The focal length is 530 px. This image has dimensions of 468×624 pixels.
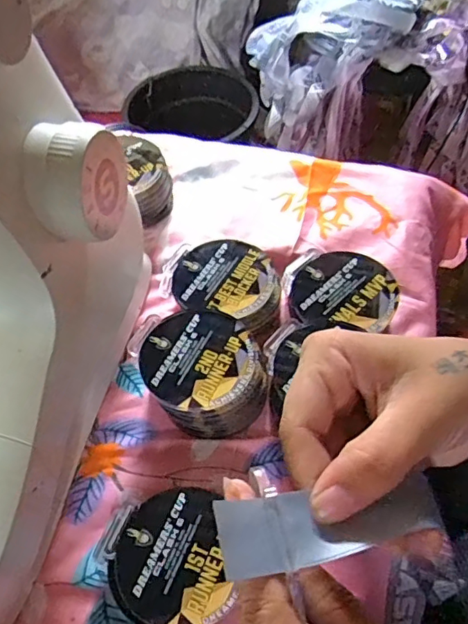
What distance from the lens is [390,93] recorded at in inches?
39.67

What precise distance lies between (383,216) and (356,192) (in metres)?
0.039

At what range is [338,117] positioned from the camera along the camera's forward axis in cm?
103.4

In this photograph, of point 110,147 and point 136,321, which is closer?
point 110,147

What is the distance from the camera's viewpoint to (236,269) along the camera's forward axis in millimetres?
399

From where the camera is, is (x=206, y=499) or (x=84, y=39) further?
(x=84, y=39)

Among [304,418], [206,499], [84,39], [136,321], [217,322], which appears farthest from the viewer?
[84,39]

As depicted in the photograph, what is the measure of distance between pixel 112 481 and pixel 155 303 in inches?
5.74

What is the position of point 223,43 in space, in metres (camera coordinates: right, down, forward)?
(-0.026, -0.679, 1.408)

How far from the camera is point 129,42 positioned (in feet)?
4.801

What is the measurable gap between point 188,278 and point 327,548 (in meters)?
0.253

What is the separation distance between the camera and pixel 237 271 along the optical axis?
1.306 ft

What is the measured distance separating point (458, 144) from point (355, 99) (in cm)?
20.6

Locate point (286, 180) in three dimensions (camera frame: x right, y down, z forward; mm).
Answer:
(49, -120, 500)

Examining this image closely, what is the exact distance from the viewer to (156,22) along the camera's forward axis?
141.6 cm

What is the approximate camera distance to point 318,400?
0.207 meters

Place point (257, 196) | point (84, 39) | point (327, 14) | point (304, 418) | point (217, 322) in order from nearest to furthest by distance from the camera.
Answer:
point (304, 418) < point (217, 322) < point (257, 196) < point (327, 14) < point (84, 39)

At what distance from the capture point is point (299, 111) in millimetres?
985

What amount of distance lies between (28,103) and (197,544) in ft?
0.848

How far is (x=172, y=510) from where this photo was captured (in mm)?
301

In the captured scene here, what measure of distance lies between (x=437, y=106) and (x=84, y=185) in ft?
2.830

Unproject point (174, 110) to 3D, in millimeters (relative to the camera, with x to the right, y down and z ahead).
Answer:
(-146, -499, 1368)

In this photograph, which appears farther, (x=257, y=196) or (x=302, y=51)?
(x=302, y=51)
